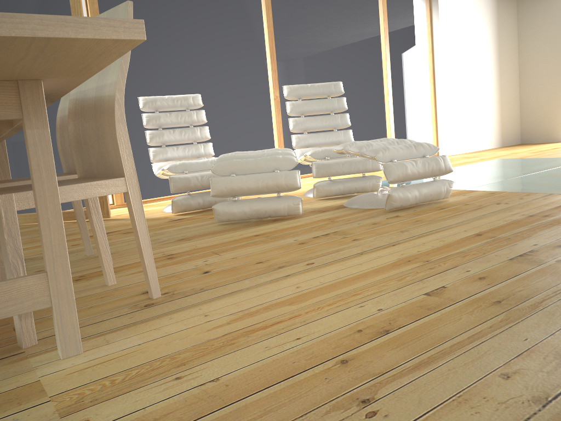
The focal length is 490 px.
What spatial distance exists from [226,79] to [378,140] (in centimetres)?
222

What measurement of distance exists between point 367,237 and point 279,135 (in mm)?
3267

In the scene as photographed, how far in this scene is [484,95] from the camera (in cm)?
759

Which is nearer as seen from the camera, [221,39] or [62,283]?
[62,283]

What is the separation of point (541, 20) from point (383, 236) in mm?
7184

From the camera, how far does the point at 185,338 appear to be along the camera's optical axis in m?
1.34

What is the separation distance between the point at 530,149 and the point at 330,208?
15.9 ft

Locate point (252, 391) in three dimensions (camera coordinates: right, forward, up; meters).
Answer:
(-0.06, 1.02, -0.41)

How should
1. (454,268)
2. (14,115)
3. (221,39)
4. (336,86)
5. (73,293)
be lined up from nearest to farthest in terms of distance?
(14,115), (73,293), (454,268), (336,86), (221,39)

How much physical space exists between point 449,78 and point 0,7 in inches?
224

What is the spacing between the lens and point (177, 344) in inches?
51.2

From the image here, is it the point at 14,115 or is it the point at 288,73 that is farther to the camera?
the point at 288,73

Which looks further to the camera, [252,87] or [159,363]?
[252,87]

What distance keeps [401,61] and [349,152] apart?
13.0ft

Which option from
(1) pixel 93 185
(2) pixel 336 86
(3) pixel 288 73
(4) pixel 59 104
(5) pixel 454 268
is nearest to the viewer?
(1) pixel 93 185

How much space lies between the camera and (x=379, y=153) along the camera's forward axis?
3001 millimetres

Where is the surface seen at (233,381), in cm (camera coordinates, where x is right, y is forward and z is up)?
(-10, 107, -41)

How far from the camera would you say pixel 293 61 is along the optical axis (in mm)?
5574

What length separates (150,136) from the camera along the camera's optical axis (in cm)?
414

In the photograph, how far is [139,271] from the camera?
83.2 inches

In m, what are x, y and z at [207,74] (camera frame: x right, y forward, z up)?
(-0.74, 4.94, 1.24)

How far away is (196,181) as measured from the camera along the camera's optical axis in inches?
143

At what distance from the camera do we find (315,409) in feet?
3.08
